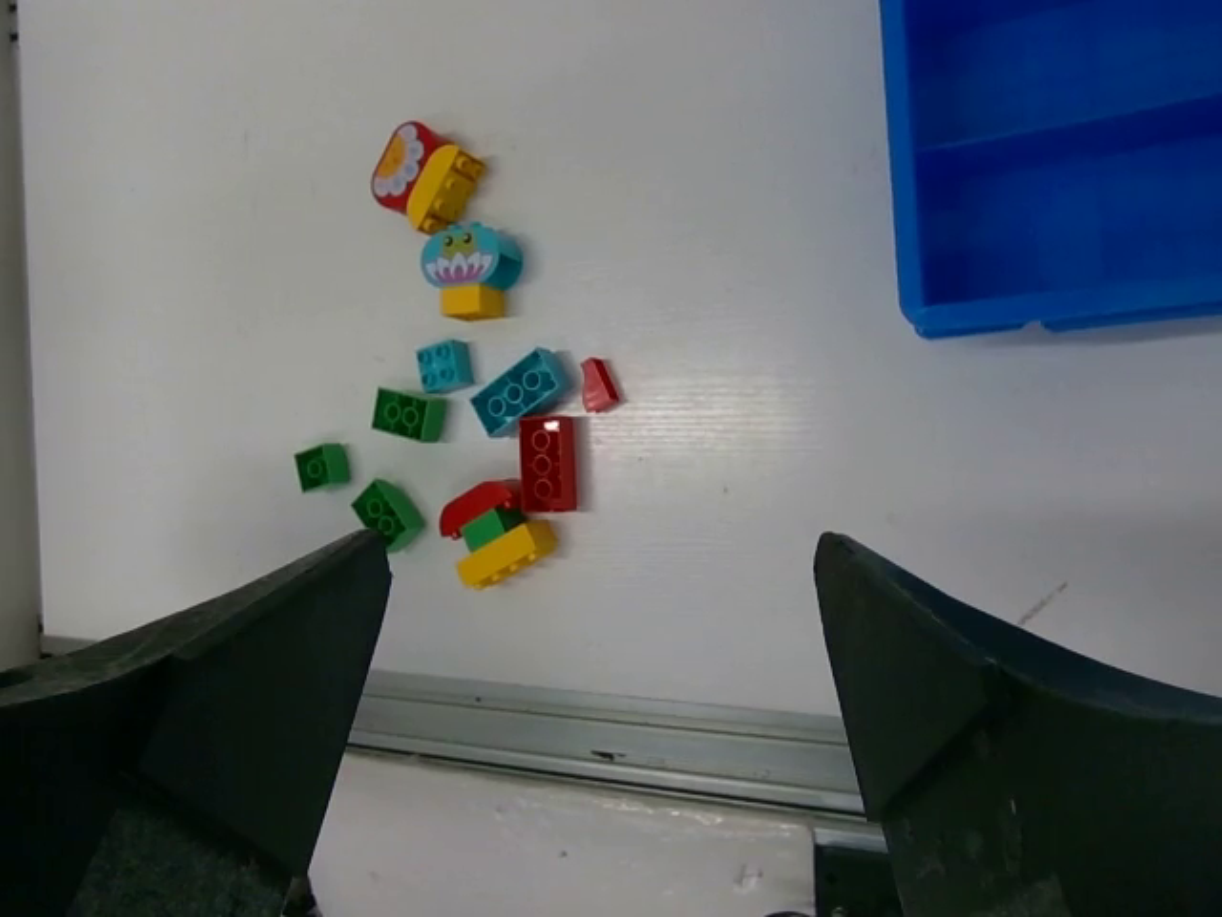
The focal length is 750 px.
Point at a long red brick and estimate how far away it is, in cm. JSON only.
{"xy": [548, 461], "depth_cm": 49.4}
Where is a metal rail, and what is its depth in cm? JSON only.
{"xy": [631, 726], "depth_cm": 50.5}
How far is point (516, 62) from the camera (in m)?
0.521
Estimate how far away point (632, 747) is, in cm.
50.6
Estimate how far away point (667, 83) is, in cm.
48.0
